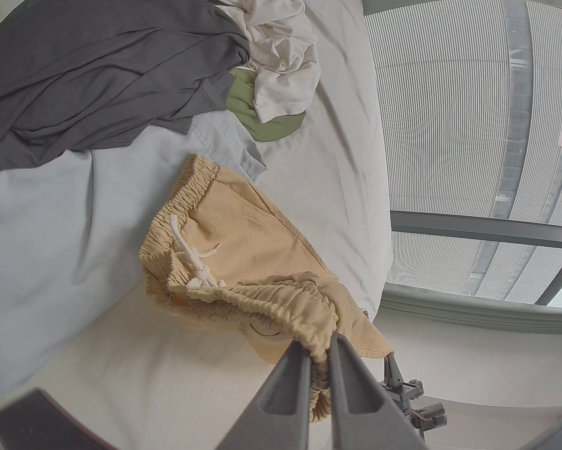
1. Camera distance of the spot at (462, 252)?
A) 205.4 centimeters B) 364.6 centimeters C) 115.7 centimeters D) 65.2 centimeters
C
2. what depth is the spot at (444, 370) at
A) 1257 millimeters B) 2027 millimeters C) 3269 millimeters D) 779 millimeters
A
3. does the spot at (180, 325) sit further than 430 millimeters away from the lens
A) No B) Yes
A
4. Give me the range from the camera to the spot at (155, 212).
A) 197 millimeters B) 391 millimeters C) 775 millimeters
A
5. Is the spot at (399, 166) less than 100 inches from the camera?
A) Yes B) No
A
